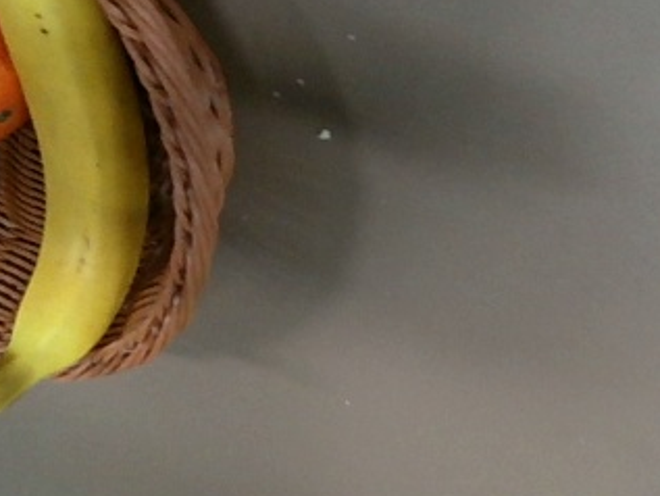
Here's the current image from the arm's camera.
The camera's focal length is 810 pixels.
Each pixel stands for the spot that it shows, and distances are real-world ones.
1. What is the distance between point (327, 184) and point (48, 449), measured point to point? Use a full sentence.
In the real scene, point (327, 184) and point (48, 449) are separated by 0.309 meters, point to point.
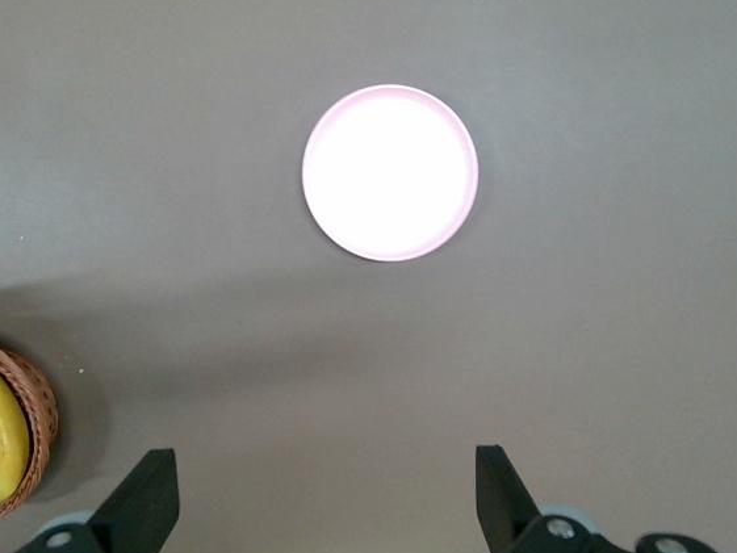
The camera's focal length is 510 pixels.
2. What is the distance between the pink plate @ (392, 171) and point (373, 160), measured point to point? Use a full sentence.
In the real scene, the pink plate @ (392, 171) and point (373, 160) are separated by 0.025 meters, point to point.
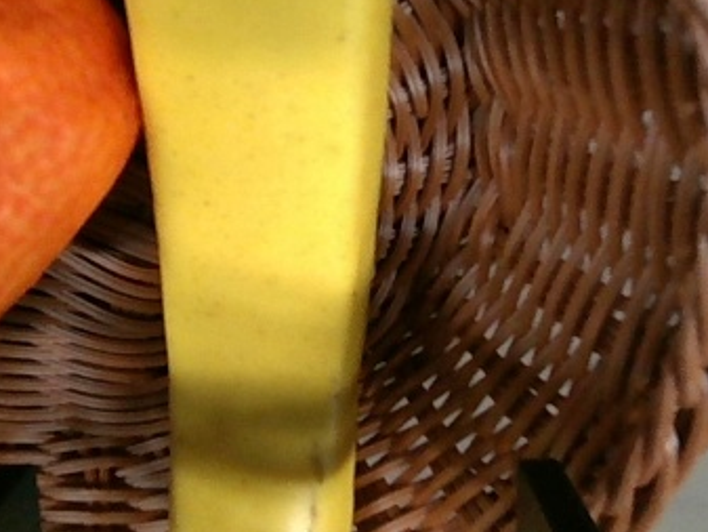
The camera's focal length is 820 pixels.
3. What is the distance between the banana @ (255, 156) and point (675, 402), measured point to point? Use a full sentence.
In the real scene, the banana @ (255, 156) and point (675, 402) are separated by 0.078 meters, point to point.
